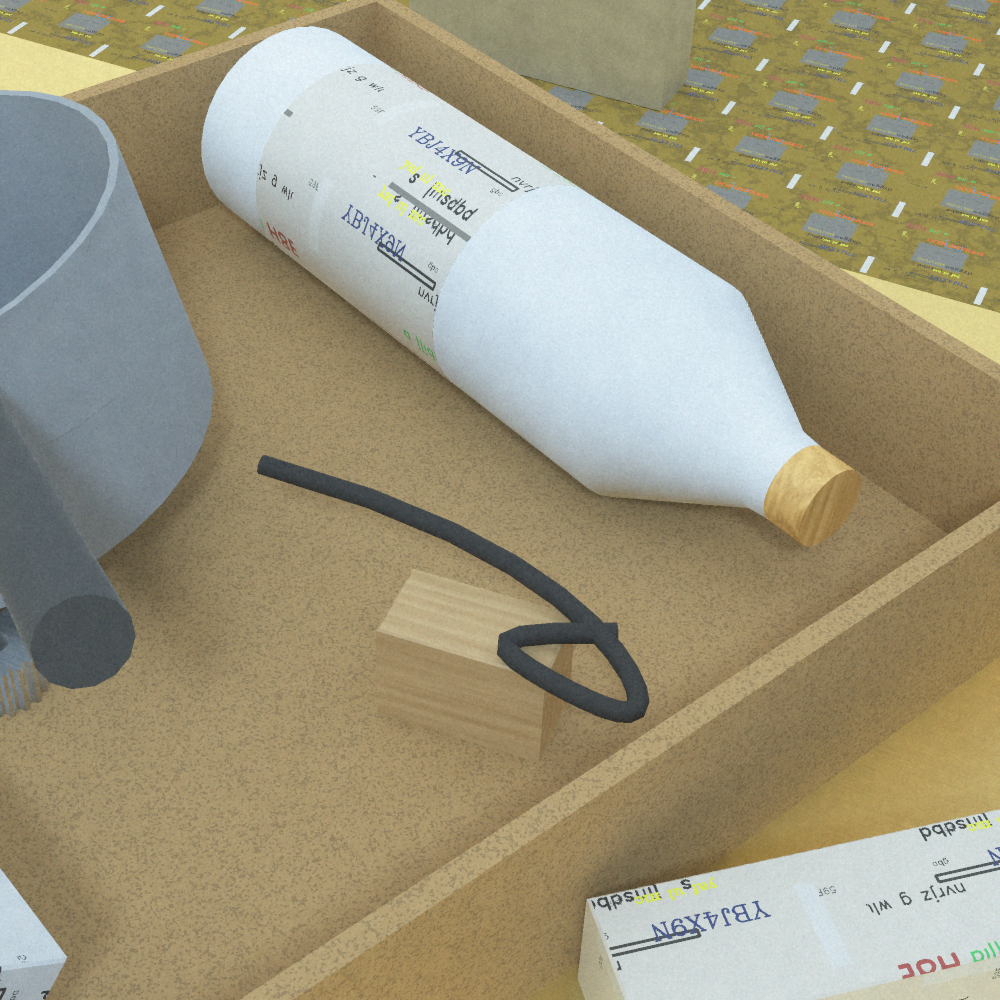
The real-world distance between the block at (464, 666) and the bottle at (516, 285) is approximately 0.150 m.
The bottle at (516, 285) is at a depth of 0.615 m.
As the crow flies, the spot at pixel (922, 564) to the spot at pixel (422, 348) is 0.221 m.
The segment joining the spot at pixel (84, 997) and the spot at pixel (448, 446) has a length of 0.258 m.
